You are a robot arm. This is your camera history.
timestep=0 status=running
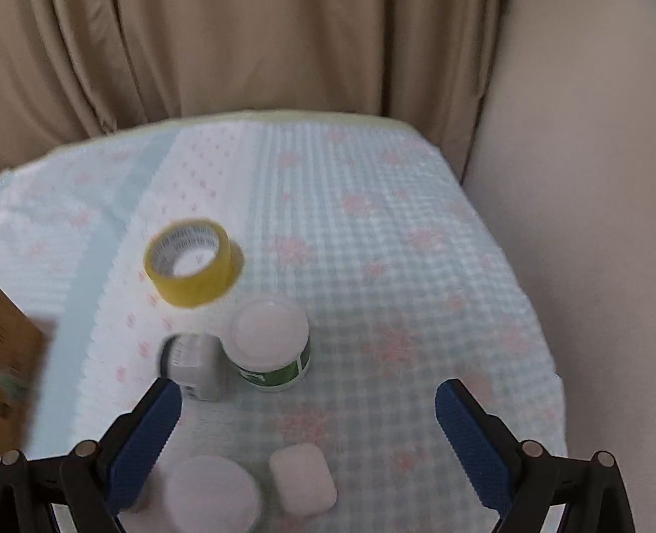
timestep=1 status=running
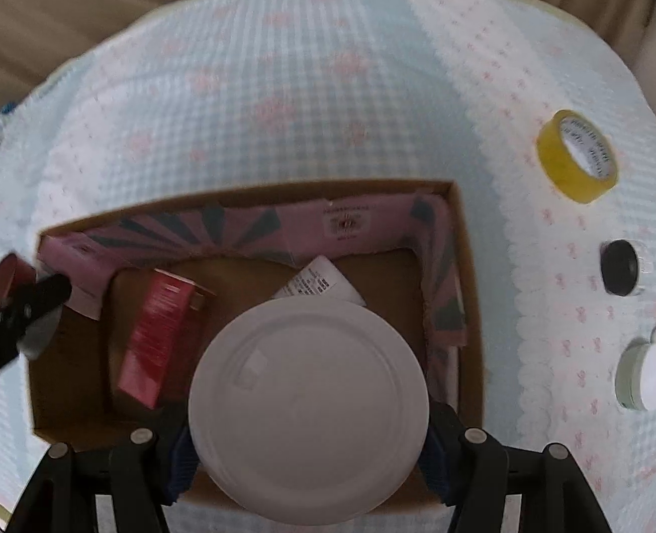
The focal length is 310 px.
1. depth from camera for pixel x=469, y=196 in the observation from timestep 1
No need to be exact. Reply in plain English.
Relative to the camera, pixel x=469, y=196 in the observation from timestep 1 sits at a depth of 237 mm.
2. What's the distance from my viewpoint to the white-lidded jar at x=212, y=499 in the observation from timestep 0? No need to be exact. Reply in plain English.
The image puts the white-lidded jar at x=212, y=499 in the observation from timestep 0 at a depth of 149 mm.
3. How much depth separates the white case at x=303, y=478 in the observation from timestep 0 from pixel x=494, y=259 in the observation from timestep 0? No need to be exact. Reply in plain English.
Seen from the camera, pixel x=494, y=259 in the observation from timestep 0 lies further off than the white case at x=303, y=478 in the observation from timestep 0 by about 164 mm.
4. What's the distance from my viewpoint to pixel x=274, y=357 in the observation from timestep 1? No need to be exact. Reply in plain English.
From where the picture was taken, pixel x=274, y=357 in the observation from timestep 1 is about 84 mm away.
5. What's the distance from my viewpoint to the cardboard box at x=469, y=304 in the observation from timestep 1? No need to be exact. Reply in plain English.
The distance from the camera to the cardboard box at x=469, y=304 in the observation from timestep 1 comes out to 132 mm.
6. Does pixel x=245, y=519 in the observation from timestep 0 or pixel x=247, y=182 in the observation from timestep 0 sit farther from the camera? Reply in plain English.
Measured from the camera, the farther of pixel x=245, y=519 in the observation from timestep 0 and pixel x=247, y=182 in the observation from timestep 0 is pixel x=247, y=182 in the observation from timestep 0.
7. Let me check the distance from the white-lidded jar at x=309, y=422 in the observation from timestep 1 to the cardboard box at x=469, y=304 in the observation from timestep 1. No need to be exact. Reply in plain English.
The segment joining the white-lidded jar at x=309, y=422 in the observation from timestep 1 and the cardboard box at x=469, y=304 in the observation from timestep 1 has a length of 93 mm.
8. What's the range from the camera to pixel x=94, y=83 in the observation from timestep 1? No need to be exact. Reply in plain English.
From the lens, pixel x=94, y=83 in the observation from timestep 1 is about 343 mm away.
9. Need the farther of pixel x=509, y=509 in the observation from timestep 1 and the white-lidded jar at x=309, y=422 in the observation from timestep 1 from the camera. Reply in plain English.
Of pixel x=509, y=509 in the observation from timestep 1 and the white-lidded jar at x=309, y=422 in the observation from timestep 1, the more distant from the viewpoint is pixel x=509, y=509 in the observation from timestep 1.
